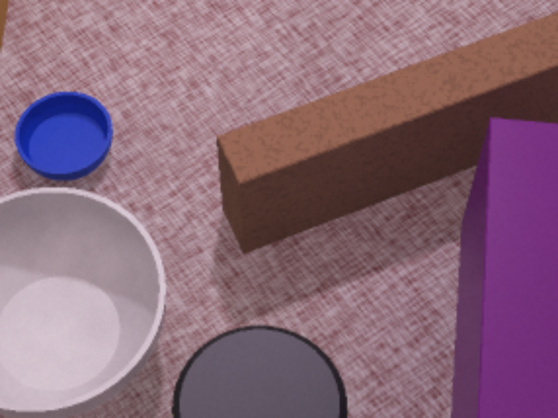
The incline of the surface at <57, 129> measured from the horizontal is 0°.
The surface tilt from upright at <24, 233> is 30°.
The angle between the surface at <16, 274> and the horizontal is 40°.
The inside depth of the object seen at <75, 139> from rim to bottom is 13 millimeters.
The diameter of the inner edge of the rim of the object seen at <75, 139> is 51 millimeters.
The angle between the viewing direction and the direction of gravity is 30°.
